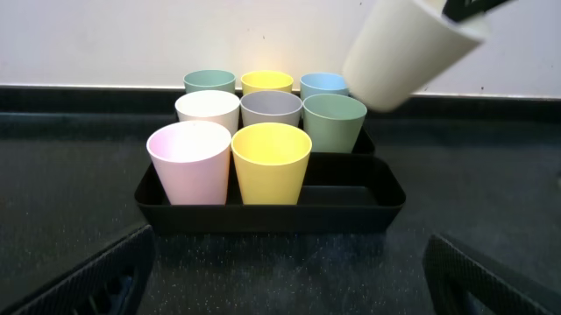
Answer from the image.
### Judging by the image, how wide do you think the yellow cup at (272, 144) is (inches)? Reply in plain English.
Just about 2.5 inches.

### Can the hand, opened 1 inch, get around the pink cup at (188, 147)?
no

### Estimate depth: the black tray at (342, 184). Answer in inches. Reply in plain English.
About 13.5 inches from the camera.

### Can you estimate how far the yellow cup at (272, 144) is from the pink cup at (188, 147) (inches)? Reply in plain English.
I'd say 3.4 inches.

